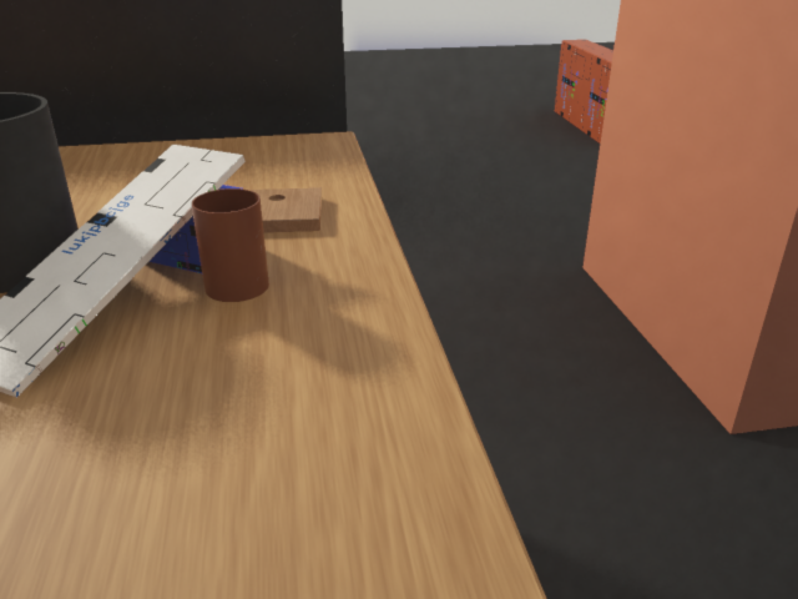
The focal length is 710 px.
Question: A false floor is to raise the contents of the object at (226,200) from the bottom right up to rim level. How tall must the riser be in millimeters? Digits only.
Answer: 57

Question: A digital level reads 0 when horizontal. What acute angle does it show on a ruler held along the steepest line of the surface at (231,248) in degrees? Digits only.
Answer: 90

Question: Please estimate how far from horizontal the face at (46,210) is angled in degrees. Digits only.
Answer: 90

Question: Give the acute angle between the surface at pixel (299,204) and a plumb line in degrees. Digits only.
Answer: 90

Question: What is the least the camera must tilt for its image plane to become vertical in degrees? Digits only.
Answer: 29

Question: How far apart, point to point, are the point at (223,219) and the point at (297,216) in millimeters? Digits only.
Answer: 124

